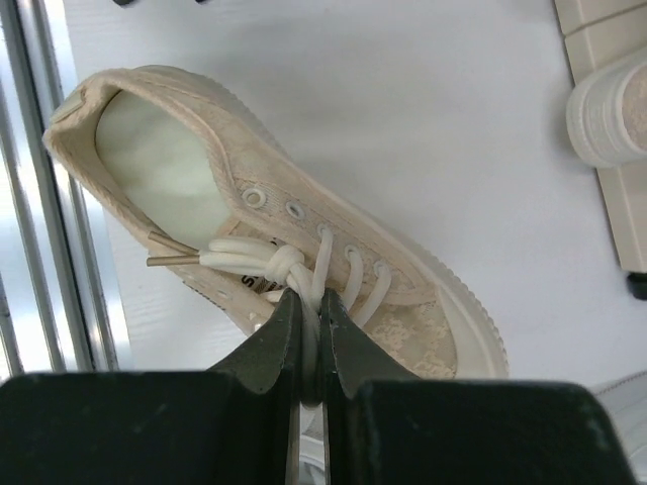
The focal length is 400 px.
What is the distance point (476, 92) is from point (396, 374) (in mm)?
337

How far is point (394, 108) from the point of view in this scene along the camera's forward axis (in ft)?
1.100

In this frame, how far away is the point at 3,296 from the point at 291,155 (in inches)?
9.83

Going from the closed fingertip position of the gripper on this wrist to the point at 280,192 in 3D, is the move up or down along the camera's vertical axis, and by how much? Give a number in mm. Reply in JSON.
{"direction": "up", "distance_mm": 42}

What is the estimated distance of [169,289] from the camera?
321mm

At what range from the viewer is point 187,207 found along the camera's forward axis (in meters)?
0.170

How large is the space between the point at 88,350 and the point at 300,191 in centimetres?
26.4

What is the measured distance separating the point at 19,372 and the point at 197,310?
0.145 meters

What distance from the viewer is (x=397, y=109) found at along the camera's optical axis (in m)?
0.336

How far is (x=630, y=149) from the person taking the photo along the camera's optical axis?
30.0 centimetres

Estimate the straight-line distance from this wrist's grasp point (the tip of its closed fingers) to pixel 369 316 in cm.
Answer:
2.8

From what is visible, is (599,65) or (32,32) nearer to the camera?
(32,32)

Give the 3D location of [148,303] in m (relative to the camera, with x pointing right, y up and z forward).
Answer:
(-0.142, -0.047, 0.320)

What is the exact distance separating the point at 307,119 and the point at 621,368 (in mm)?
405

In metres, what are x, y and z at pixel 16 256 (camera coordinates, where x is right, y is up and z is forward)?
(-0.235, -0.008, 0.300)

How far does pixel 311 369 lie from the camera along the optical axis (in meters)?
0.106

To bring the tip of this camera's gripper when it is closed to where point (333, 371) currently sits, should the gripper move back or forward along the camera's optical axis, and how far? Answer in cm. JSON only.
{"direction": "back", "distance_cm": 7.3}

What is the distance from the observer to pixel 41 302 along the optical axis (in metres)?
0.309

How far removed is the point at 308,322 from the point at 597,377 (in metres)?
0.424

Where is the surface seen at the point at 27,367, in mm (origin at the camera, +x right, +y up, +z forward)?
(-234, -96, 310)

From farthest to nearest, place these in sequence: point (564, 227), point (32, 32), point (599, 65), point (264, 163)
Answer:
1. point (564, 227)
2. point (599, 65)
3. point (32, 32)
4. point (264, 163)

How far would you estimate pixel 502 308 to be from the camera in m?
0.375

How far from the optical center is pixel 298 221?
0.518 ft

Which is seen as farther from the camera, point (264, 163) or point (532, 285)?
point (532, 285)

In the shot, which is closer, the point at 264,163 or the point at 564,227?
the point at 264,163

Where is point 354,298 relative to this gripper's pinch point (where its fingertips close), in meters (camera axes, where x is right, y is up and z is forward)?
(0.016, -0.001, 0.011)

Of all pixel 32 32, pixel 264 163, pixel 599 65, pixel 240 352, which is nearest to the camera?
pixel 240 352
